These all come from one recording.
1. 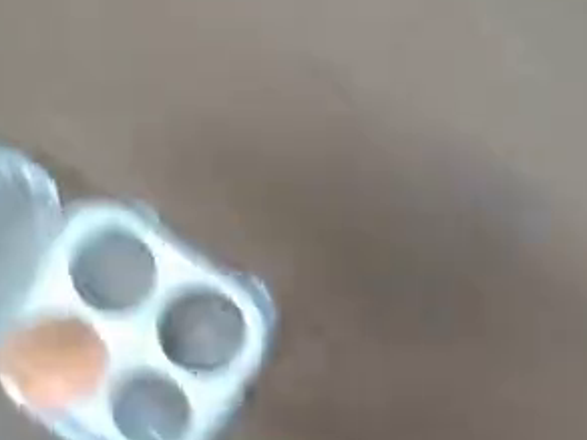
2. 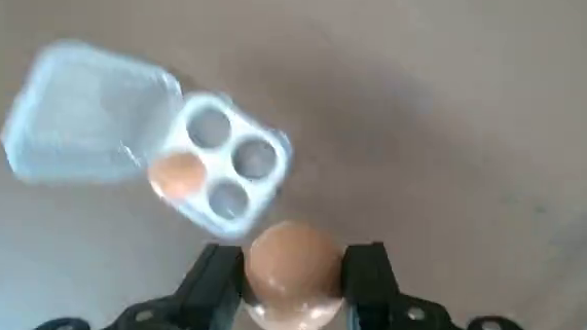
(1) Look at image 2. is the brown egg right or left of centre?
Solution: left
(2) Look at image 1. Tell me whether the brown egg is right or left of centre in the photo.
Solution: left
